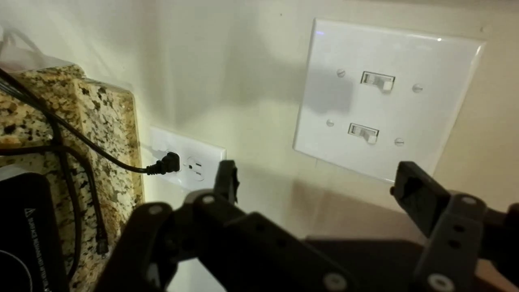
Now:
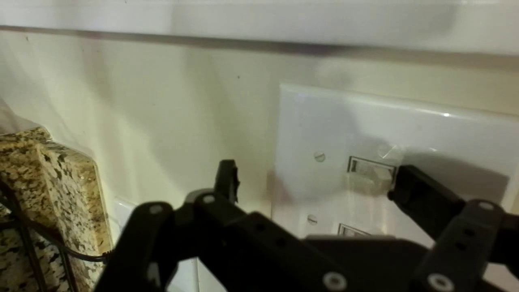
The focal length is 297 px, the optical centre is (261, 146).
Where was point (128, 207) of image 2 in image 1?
[164, 131]
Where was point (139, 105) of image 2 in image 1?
[187, 40]
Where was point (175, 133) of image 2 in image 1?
[219, 63]
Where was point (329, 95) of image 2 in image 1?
[352, 27]
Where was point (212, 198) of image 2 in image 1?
on the gripper
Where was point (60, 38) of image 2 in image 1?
out of view
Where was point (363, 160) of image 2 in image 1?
[372, 73]
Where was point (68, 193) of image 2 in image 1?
[105, 122]
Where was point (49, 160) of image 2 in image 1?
[87, 93]
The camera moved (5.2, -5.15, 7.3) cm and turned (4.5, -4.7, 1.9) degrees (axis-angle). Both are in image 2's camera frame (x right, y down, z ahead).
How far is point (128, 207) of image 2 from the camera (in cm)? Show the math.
Match in image 1: (164, 131)
Lens distortion: small
With the camera's turn undone = (164, 131) rotated by (-4.5, 4.7, -1.9) degrees = (190, 157)
Disparity in x = 190 − 128 = 62 px
Pixels from centre = 190 − 261 = -71 px
Depth = (focal length × move right − pixels from centre × move ahead) / disparity = (297 × 5.2 − (-71) × 7.3) / 62 = (1544.4 − (-518.3)) / 62 = 2062.7 / 62 = 33.3 cm
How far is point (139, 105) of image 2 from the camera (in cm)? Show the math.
Match in image 1: (187, 40)
Lens distortion: small
With the camera's turn undone = (187, 40) rotated by (-4.5, 4.7, -1.9) degrees = (211, 69)
Disparity in x = 211 − 139 = 72 px
Pixels from centre = 211 − 261 = -50 px
Depth = (focal length × move right − pixels from centre × move ahead) / disparity = (297 × 5.2 − (-50) × 7.3) / 72 = (1544.4 − (-365)) / 72 = 1909.4 / 72 = 26.5 cm
